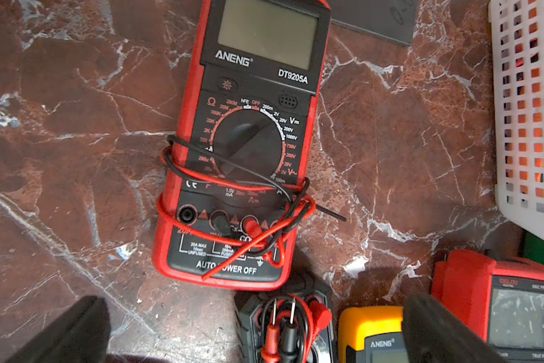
Right now, the red multimeter at 245,129 is 11.0 cm from the gripper tips.
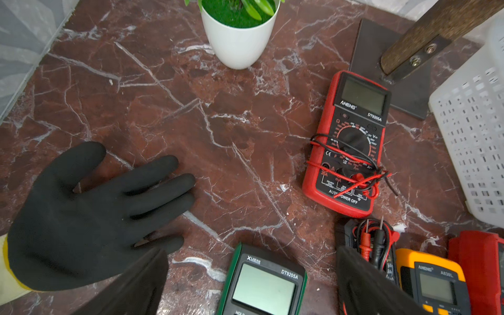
Right now, the black glove at 90,218 is 18.5 cm from the gripper tips.
